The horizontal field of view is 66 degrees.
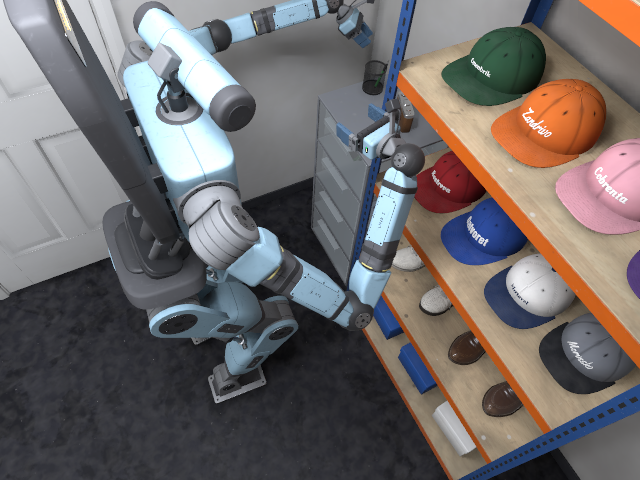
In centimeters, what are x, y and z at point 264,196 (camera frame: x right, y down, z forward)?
(-29.4, -23.0, 263.4)

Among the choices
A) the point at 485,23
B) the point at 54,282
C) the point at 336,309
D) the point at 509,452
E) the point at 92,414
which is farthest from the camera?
the point at 54,282

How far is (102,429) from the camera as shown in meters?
2.018

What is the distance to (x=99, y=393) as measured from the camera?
6.877ft

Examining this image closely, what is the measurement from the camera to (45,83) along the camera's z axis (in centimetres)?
164.0

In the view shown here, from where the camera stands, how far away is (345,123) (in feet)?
5.901

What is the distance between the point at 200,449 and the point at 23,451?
0.691 meters

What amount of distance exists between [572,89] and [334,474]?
162.1 cm

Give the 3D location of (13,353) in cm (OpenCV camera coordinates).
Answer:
(-134.0, 49.6, 217.3)

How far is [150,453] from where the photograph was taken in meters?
1.977

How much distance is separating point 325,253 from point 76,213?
3.795 feet

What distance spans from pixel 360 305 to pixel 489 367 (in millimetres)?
722

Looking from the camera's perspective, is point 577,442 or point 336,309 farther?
point 577,442

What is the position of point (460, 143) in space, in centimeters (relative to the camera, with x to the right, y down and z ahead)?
(30.8, -21.2, 109.0)

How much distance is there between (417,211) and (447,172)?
0.145 metres

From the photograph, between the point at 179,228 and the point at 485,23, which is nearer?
the point at 179,228

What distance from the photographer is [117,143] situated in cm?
80.5

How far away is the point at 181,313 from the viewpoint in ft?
4.382

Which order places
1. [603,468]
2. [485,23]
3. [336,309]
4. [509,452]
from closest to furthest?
[336,309] < [509,452] < [485,23] < [603,468]

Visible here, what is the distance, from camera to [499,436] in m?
1.567

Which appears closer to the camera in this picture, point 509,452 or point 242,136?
point 509,452

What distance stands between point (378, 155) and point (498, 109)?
29.5cm

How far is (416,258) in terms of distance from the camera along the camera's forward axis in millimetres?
1856
